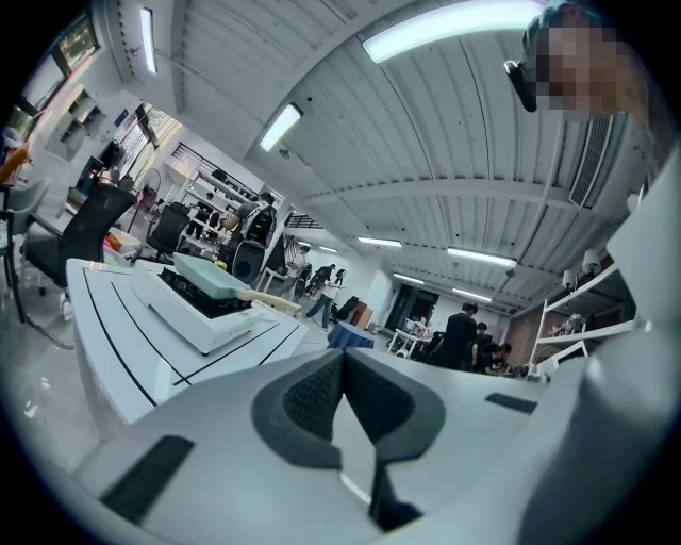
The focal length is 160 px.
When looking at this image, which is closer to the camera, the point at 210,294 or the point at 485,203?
the point at 210,294

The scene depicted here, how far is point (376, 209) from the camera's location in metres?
3.18

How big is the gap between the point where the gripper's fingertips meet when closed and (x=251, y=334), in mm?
487

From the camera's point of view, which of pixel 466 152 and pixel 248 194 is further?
pixel 248 194

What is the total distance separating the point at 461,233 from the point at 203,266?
3451 mm

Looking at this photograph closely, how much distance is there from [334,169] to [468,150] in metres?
2.09

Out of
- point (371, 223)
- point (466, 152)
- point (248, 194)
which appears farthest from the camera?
point (371, 223)

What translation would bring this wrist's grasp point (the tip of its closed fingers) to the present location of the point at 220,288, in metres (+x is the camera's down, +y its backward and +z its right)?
(-0.013, -0.209, -0.284)

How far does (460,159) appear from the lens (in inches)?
53.35

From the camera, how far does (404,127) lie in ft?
4.43

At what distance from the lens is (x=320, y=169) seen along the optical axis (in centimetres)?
272.5

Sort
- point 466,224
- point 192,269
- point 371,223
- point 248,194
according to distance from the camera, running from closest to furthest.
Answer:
point 192,269
point 466,224
point 248,194
point 371,223

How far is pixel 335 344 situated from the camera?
5.802 feet

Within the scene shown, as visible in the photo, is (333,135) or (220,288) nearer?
(220,288)

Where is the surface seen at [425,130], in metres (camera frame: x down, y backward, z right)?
(-1.509, -1.268, 0.896)

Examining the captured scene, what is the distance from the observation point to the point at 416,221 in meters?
2.94

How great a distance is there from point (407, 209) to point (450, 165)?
47.79 inches

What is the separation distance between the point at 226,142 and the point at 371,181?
3.22 meters

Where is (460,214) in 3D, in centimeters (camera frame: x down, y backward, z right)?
(-90.7, -213.0, 188.7)

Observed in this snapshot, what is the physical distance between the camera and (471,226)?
7.211 feet

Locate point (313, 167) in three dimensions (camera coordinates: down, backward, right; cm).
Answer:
(-199.4, -274.4, -52.8)

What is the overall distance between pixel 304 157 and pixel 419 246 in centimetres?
324.9

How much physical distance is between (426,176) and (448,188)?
0.36 metres

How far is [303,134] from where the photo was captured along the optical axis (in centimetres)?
200.3

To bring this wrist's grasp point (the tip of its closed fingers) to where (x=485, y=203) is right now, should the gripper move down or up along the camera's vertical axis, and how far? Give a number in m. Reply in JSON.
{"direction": "up", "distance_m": 0.987}

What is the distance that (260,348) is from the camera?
41.6cm

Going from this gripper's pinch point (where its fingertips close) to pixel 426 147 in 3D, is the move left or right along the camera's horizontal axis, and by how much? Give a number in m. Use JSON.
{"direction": "right", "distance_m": 0.979}
